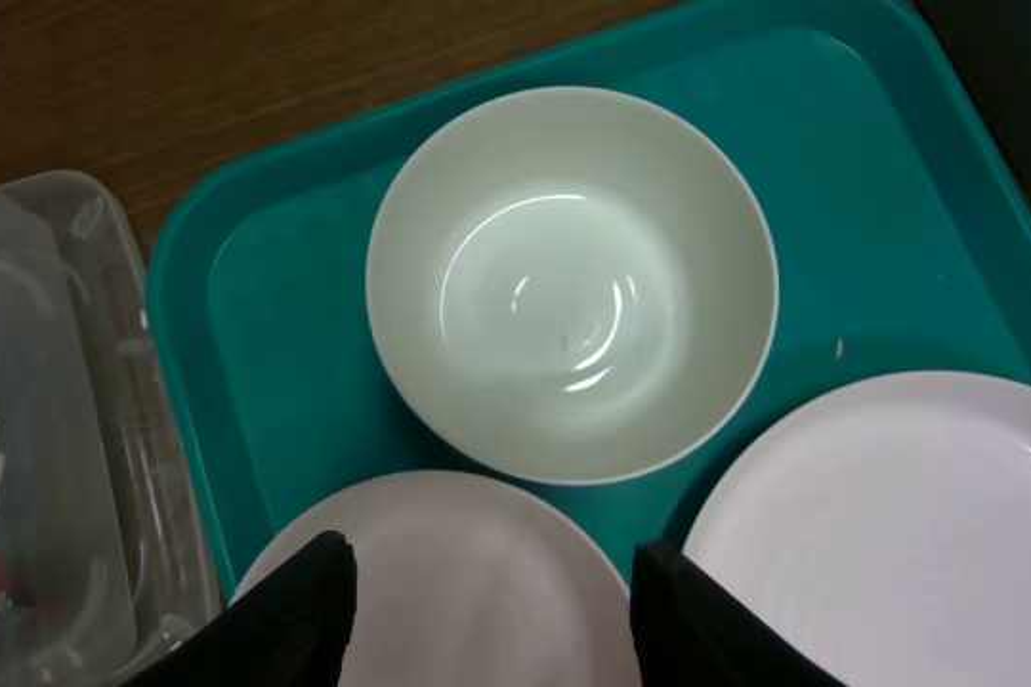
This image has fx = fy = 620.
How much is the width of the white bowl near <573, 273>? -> 4.7 inches
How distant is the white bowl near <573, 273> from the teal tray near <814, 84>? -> 4.9 inches
